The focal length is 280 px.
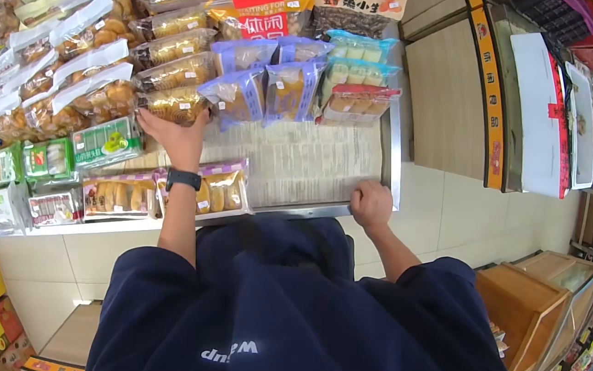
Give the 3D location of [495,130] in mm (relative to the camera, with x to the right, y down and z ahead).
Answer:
(743, -216, 831)

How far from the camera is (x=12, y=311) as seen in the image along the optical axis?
42.50 inches

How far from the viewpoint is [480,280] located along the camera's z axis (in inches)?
59.91

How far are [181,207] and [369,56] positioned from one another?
0.476m

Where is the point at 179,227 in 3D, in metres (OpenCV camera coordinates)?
(-0.189, 0.067, 0.425)

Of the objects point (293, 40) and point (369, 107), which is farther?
point (369, 107)

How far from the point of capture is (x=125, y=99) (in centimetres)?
46.5

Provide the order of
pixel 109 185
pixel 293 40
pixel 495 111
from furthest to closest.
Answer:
pixel 495 111 → pixel 109 185 → pixel 293 40

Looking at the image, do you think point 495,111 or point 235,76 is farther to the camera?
point 495,111

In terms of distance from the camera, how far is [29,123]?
15.66 inches

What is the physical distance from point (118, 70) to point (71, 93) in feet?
0.343

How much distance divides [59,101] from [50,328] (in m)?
2.019

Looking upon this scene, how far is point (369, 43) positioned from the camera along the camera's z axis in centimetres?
52.7

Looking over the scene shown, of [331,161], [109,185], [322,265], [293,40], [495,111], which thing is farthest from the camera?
[495,111]

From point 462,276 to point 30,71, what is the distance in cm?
90.0

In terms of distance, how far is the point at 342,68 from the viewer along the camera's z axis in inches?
21.22

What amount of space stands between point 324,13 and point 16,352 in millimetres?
2566

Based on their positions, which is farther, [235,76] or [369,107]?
[369,107]

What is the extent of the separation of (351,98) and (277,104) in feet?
0.488

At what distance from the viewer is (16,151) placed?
1.393 ft

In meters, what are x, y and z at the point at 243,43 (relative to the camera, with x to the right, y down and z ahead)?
(-0.083, -0.252, 0.447)

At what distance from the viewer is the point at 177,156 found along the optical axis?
1.490 ft

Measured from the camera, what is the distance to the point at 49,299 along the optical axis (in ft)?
4.116
